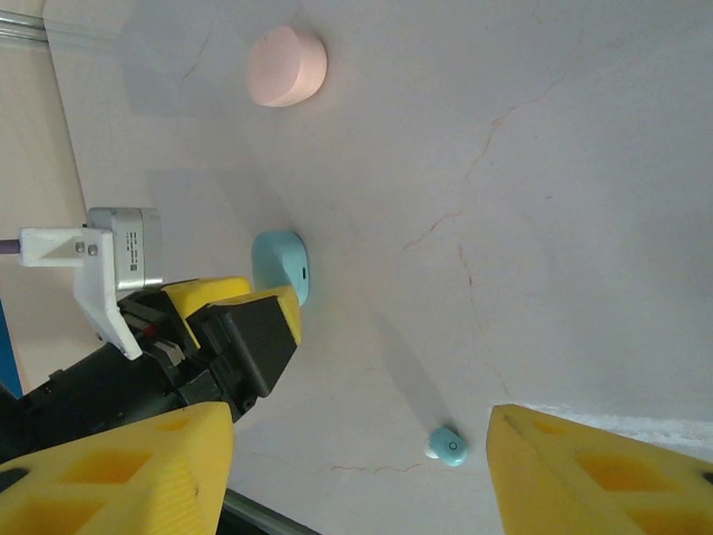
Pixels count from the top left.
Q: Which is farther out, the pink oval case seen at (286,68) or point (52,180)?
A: point (52,180)
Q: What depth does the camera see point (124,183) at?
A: 551 millimeters
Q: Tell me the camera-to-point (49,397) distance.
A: 208 millimeters
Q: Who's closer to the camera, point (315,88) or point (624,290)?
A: point (624,290)
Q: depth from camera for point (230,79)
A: 341 millimeters
